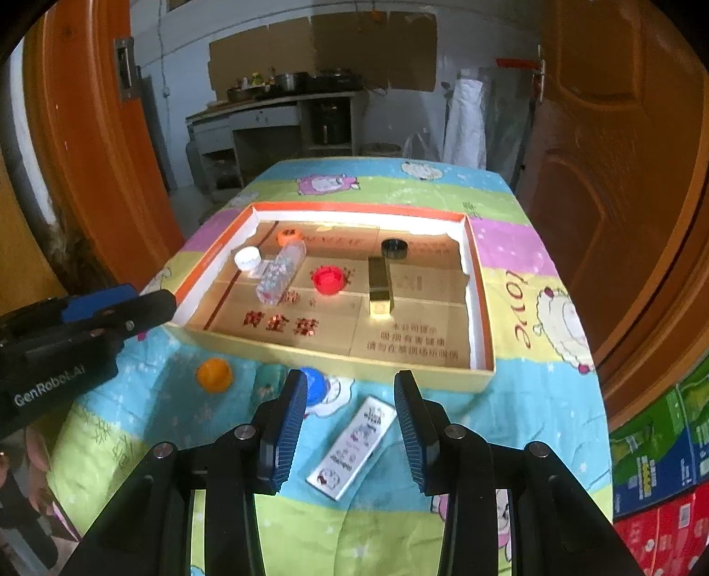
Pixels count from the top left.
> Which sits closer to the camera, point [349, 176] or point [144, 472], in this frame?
Point [144, 472].
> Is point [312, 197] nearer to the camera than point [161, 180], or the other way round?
Point [161, 180].
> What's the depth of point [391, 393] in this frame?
0.205 m.
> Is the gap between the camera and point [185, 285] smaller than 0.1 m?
No.
